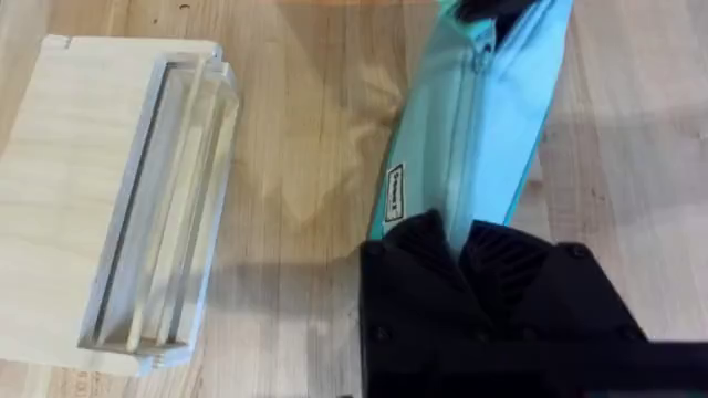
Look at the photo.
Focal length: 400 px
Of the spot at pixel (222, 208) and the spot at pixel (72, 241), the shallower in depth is the spot at pixel (72, 241).
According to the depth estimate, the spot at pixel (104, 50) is 9.5 inches from the camera.
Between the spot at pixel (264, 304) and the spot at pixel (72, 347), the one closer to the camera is the spot at pixel (72, 347).
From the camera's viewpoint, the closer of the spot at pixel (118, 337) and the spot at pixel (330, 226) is the spot at pixel (118, 337).
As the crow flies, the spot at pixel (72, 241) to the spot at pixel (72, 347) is 2.1 inches.
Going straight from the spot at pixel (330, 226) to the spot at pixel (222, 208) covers 2.9 inches.
